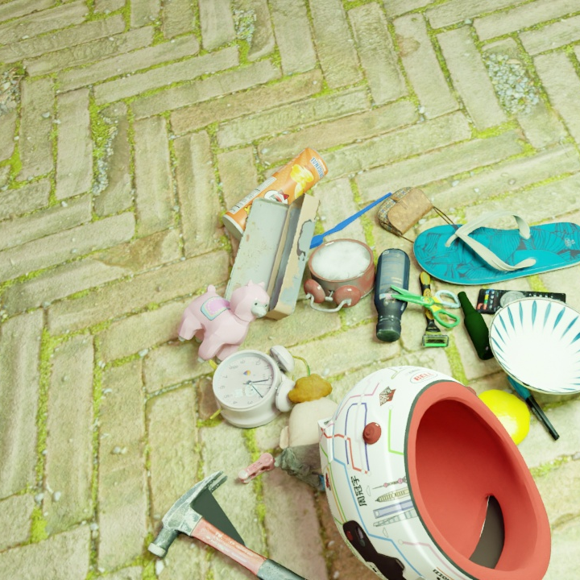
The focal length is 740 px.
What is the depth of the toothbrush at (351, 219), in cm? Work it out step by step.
Edge pixels: (310, 243), (390, 195)
Actual size across the line of sight ≈ 16.9 cm
Apparent size = √((390 - 310)² + (243 - 195)²) = 93 px
Depth = focal length · actual size / apparent size = 740 · 16.9 / 93 = 134.5 cm
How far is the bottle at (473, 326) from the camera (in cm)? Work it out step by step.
Edge pixels: (460, 291), (490, 358)
Actual size across the line of sight ≈ 11.6 cm
Apparent size = √((490 - 460)² + (358 - 291)²) = 73 px
Depth = focal length · actual size / apparent size = 740 · 11.6 / 73 = 117.6 cm
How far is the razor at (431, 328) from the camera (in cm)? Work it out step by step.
Edge pixels: (426, 272), (429, 347)
Actual size across the line of sight ≈ 12.3 cm
Apparent size = √((429 - 426)² + (347 - 272)²) = 75 px
Depth = focal length · actual size / apparent size = 740 · 12.3 / 75 = 121.4 cm
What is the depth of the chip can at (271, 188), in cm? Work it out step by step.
Edge pixels: (227, 230), (322, 157)
Actual size across the line of sight ≈ 21.9 cm
Apparent size = √((322 - 227)² + (230 - 157)²) = 120 px
Depth = focal length · actual size / apparent size = 740 · 21.9 / 120 = 135.0 cm
